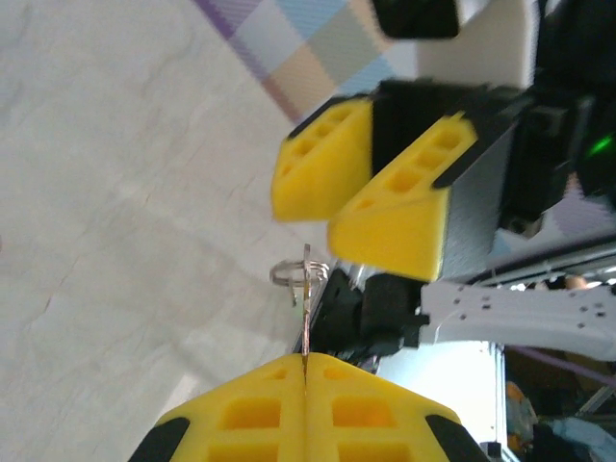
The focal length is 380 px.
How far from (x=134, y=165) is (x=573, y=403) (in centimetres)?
342.1

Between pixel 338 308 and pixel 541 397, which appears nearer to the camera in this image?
pixel 338 308

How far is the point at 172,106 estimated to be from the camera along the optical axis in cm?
46.3

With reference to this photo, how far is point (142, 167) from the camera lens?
0.406 m

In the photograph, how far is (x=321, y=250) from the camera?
576 mm

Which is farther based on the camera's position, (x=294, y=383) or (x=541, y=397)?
(x=541, y=397)

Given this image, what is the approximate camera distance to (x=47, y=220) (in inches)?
12.73

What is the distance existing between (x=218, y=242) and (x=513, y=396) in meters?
2.472

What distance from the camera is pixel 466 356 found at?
79.6 centimetres

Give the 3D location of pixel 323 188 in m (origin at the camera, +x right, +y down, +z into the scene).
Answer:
(0.009, -0.019, 0.160)

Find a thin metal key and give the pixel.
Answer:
(306, 308)

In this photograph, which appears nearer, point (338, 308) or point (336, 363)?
point (336, 363)

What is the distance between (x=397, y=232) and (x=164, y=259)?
0.321 metres

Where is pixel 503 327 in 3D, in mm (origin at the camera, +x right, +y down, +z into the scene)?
(207, 98, 385)

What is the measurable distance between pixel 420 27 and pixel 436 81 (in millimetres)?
24

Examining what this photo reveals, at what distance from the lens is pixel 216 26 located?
0.635m

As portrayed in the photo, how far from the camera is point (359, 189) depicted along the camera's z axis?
0.576 feet

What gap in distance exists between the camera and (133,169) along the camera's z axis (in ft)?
1.301

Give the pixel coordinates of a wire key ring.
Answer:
(292, 272)
